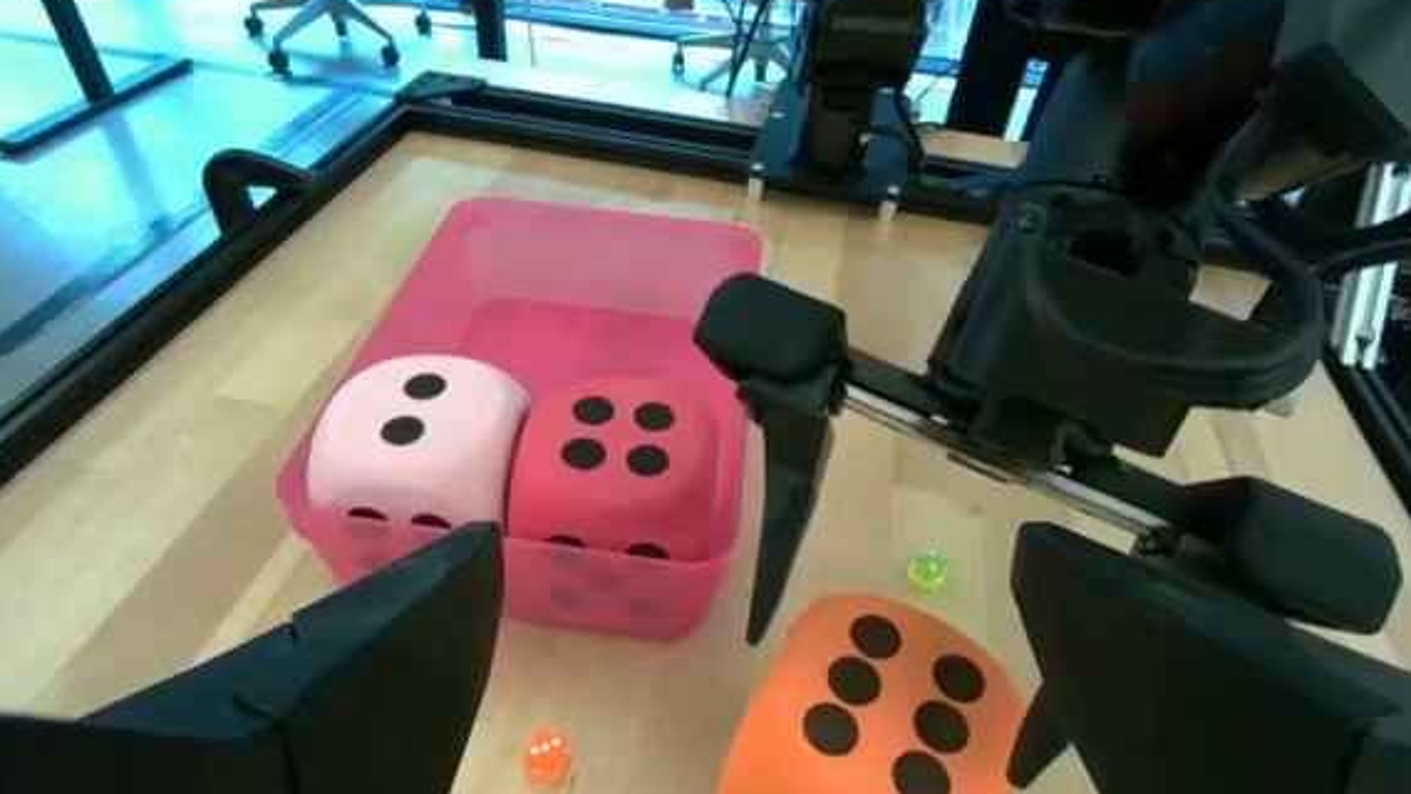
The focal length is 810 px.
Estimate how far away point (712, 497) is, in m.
0.316
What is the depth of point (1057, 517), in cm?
41.1
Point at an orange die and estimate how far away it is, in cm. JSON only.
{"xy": [546, 758], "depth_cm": 30.2}
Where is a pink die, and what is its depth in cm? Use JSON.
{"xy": [616, 455], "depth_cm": 31.6}
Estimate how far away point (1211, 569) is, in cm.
20.2
